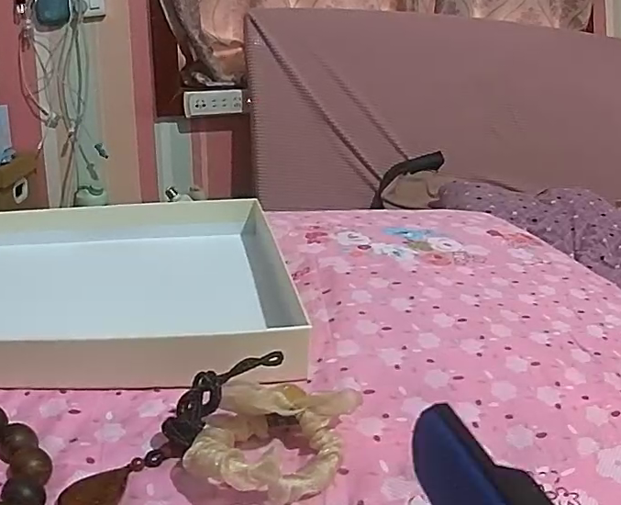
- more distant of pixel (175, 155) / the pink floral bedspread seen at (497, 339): pixel (175, 155)
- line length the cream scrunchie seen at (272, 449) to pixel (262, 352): 6.0 centimetres
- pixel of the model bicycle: no model bicycle visible
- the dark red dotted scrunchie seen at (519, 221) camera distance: can't see any dark red dotted scrunchie
